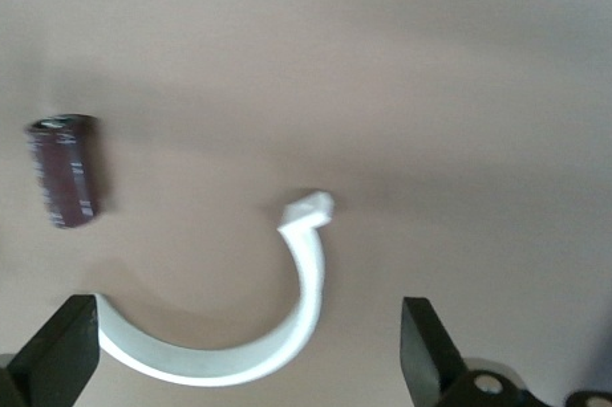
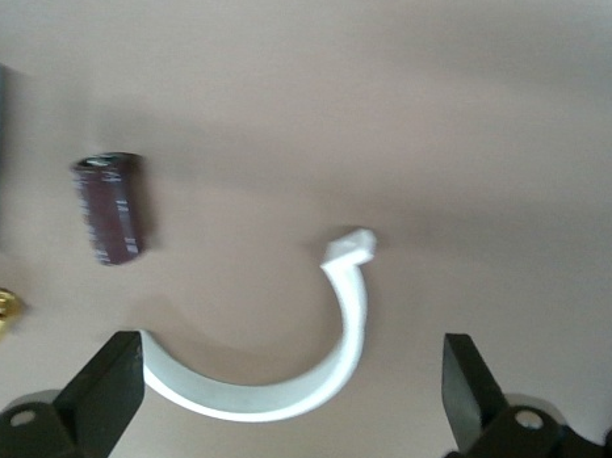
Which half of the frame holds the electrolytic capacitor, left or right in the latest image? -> left
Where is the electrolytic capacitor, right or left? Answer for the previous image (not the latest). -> left
